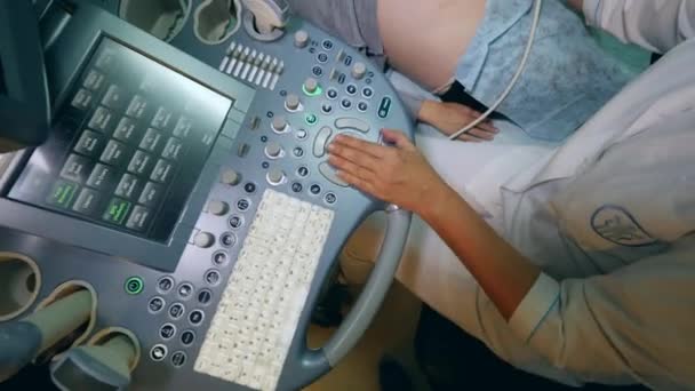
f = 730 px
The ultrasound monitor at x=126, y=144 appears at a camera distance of 0.837 metres.
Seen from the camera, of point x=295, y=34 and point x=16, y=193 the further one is point x=295, y=34.
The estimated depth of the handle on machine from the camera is 0.912 metres.
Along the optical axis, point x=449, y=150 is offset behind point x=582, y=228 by 0.224 metres.
